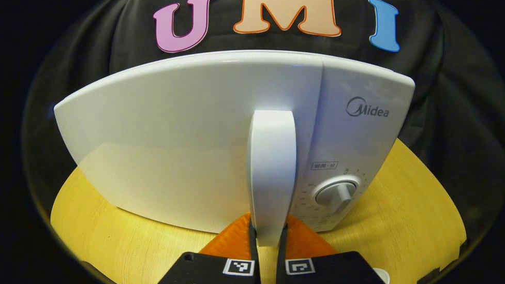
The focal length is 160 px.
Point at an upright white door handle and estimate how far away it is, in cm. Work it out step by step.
Location: (272, 162)
Endpoints: (250, 178), (295, 177)
Size in the image = √((295 − 250)² + (178 − 177)²) = 45 px
Actual size ≈ 2.1 cm
Distance from the camera = focal length × actual size / size in the image = 160 × 2.1 / 45 = 7.5 cm
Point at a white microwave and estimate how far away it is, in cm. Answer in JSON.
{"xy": [186, 136], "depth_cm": 9.2}
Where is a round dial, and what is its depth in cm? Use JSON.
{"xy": [336, 194], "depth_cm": 12.1}
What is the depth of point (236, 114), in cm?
8.3
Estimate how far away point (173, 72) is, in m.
0.067
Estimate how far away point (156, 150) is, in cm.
9.9
